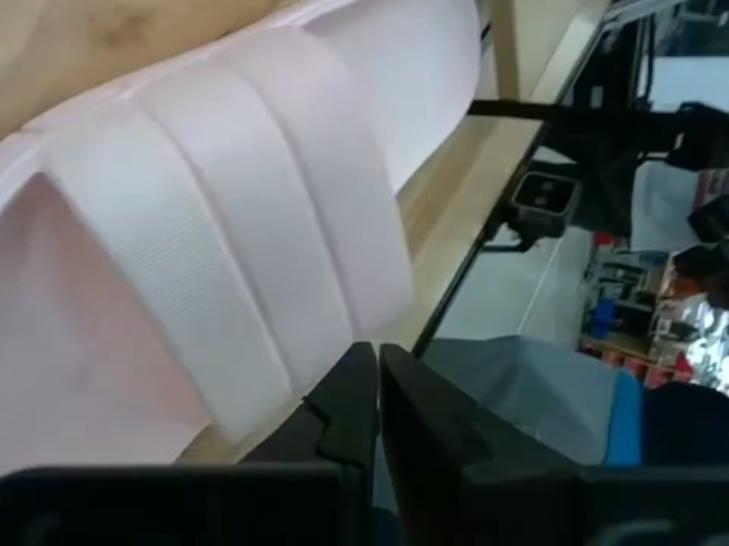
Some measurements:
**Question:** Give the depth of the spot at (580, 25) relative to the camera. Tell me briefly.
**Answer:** Estimated at 48.5 centimeters.

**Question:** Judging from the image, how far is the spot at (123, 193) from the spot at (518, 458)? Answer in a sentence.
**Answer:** I'd say 8.6 centimeters.

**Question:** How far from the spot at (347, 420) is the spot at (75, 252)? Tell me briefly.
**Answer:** Around 10.6 centimeters.

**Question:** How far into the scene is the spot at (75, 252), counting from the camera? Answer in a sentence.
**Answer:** It's roughly 13.4 centimeters from the lens.

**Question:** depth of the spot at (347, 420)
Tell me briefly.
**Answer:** Depth: 6.8 centimeters.

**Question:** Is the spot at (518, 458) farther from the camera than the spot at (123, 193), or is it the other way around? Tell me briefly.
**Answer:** Probably the spot at (123, 193).

